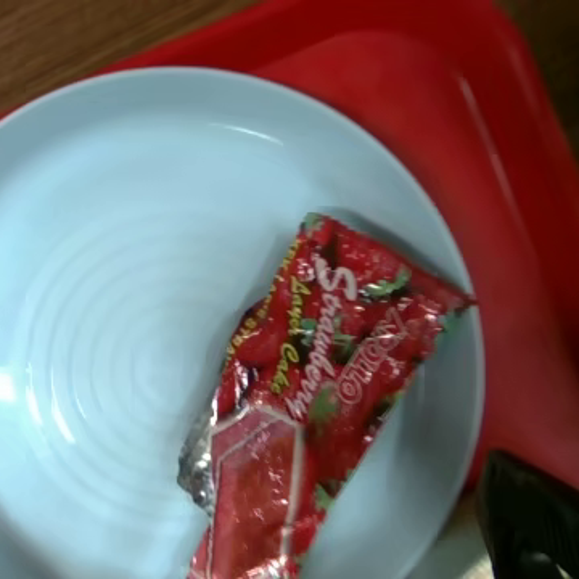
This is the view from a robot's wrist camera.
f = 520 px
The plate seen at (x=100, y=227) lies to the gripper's left.
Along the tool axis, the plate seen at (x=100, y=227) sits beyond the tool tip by 9 cm.
